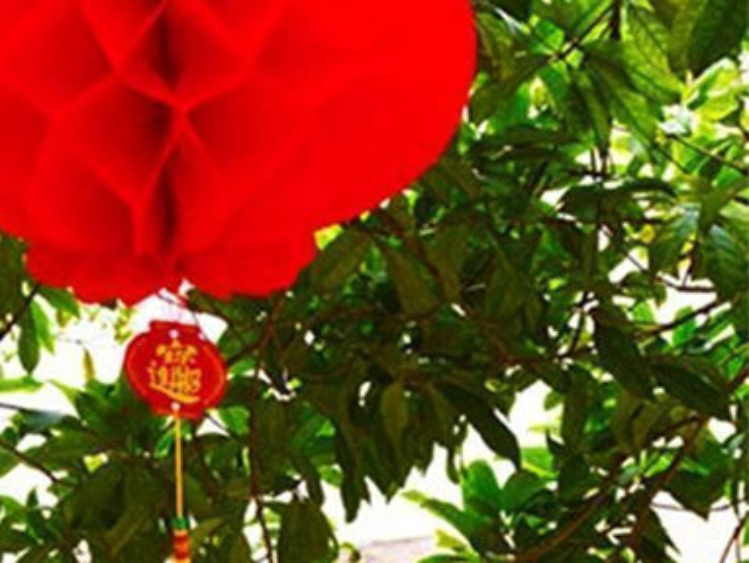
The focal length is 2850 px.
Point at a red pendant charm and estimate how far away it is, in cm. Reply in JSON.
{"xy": [175, 369], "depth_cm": 127.4}
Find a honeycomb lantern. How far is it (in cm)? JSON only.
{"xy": [165, 50], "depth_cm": 104.6}
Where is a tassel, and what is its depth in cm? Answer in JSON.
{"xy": [183, 554], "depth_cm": 134.9}
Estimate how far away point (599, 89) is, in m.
1.528
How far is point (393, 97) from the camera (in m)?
1.060
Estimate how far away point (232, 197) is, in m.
1.042
